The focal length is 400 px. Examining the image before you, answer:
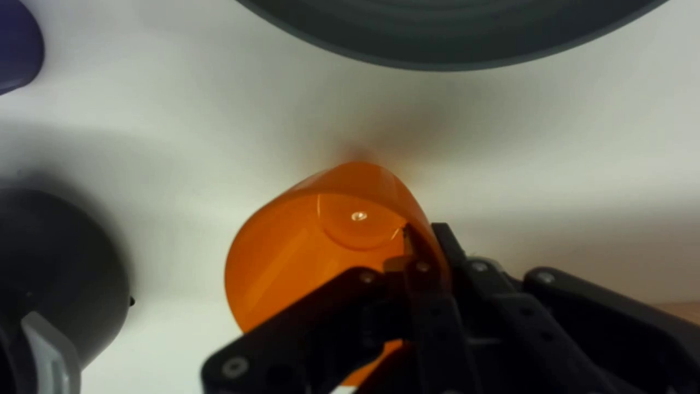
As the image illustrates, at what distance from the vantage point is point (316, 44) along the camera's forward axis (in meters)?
0.143

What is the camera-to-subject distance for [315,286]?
19.6cm

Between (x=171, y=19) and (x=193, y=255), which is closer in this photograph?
(x=171, y=19)

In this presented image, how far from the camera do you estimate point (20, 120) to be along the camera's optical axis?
8.74 inches

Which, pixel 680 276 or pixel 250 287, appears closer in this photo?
pixel 250 287

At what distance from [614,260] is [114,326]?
0.284 metres

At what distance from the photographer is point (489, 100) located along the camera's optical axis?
0.677 feet

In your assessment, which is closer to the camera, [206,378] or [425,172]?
[206,378]

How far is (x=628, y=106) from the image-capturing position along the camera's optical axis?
0.203 meters

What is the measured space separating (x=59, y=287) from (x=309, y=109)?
5.72 inches

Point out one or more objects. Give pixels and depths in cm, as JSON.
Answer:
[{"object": "black pot", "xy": [60, 273], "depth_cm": 18.9}, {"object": "cup", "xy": [289, 258], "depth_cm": 19.2}]

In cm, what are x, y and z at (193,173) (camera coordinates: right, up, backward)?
(-8.9, 1.4, -22.6)

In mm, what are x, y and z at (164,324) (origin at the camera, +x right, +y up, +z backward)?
(-120, -81, -257)

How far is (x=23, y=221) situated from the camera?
196 mm

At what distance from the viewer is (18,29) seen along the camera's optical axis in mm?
192

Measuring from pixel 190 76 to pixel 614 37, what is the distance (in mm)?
213

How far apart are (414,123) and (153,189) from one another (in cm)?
15.2

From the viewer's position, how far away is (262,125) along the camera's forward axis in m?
0.216
